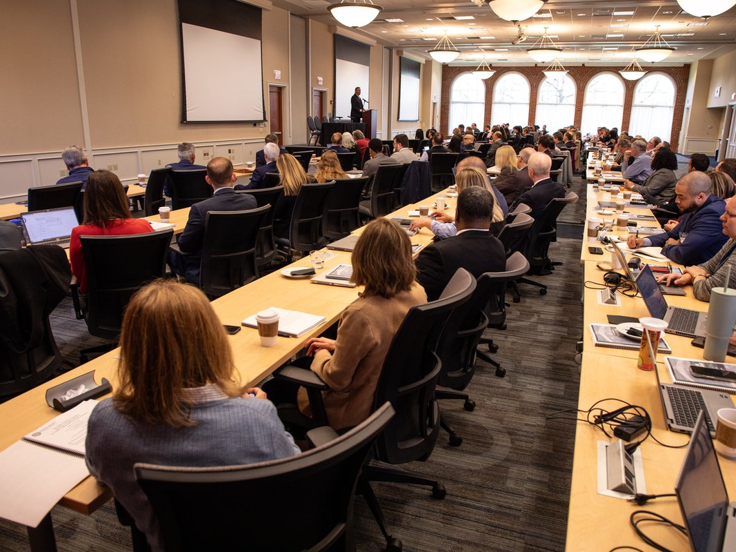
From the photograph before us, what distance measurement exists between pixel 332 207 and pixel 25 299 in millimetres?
3295

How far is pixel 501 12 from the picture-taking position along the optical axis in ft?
23.0

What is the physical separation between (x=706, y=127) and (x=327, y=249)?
81.3 ft

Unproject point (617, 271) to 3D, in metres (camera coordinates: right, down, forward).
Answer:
(1.56, -0.03, 3.50)

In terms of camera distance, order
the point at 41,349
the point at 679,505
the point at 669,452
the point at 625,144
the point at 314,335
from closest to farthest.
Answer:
the point at 679,505, the point at 669,452, the point at 314,335, the point at 41,349, the point at 625,144

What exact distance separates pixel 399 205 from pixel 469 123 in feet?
67.5

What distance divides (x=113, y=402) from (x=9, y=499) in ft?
1.28

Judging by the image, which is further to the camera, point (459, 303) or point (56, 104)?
point (56, 104)

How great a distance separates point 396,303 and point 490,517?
1091 mm

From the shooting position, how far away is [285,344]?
2.18 m

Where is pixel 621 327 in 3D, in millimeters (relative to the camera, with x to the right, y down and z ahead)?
(1117, 227, 2468)

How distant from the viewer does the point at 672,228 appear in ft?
15.5

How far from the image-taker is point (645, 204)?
20.6 feet

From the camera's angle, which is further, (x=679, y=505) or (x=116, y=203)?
(x=116, y=203)

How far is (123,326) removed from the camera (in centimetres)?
124

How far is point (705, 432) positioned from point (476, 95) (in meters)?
27.3

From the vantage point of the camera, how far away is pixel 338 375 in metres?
1.96

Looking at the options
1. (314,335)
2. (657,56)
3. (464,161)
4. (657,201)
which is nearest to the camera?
(314,335)

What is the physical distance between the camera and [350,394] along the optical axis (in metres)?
2.06

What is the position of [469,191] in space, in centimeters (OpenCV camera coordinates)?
(54, -45, 299)

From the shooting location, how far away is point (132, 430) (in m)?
1.19

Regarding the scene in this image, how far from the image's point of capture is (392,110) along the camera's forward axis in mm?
19918

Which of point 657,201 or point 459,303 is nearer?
point 459,303
